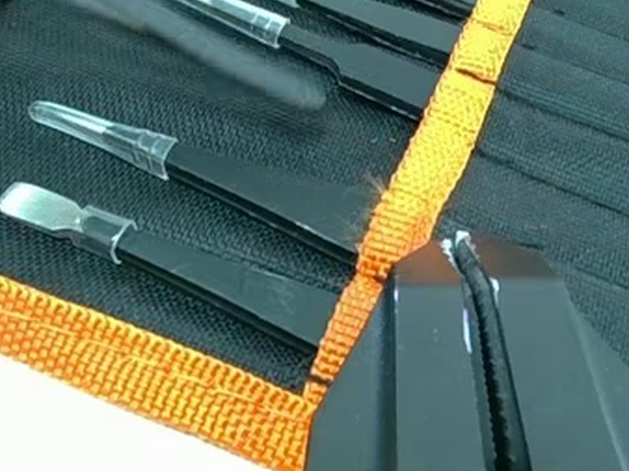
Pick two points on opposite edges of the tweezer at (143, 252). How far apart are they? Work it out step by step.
Physical size ≈ 5.3 cm
Edge pixels: (2, 196), (325, 325)
Size in the image = √((325 − 2)² + (325 − 196)²) = 348 px
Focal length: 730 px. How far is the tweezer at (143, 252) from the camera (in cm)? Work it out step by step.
Depth = focal length × physical size ÷ size in the image = 730 × 5.3 ÷ 348 = 11.1 cm
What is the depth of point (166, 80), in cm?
12.6
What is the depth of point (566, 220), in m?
0.117
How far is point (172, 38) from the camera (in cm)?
13.1
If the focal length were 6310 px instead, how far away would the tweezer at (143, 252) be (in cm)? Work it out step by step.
Depth = focal length × physical size ÷ size in the image = 6310 × 5.3 ÷ 348 = 96.1 cm
